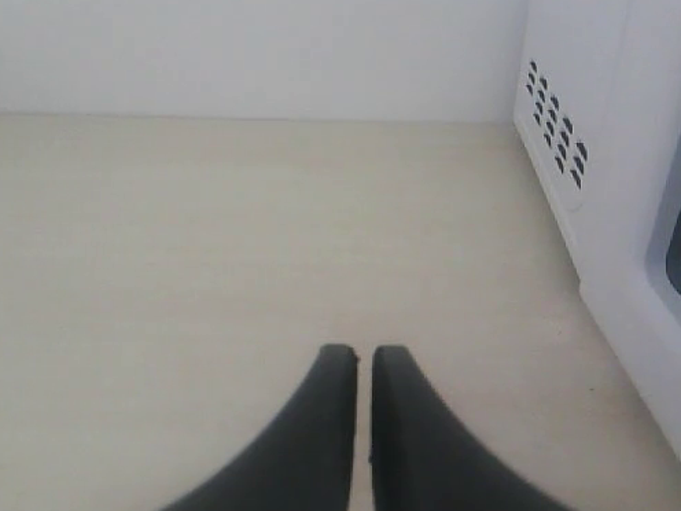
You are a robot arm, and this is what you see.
how far away is the spot at pixel (673, 32) from the camera in this shot
(in cm) Return JSON.
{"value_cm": 29.0}

Could you estimate how much farther the spot at pixel (294, 73) is from the camera than the spot at pixel (413, 335) (cm)? Return JSON.
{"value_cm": 21.2}

Which lies at the greater depth: the spot at pixel (187, 339) or the spot at pixel (639, 202)? Return JSON.
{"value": "spot at pixel (187, 339)"}

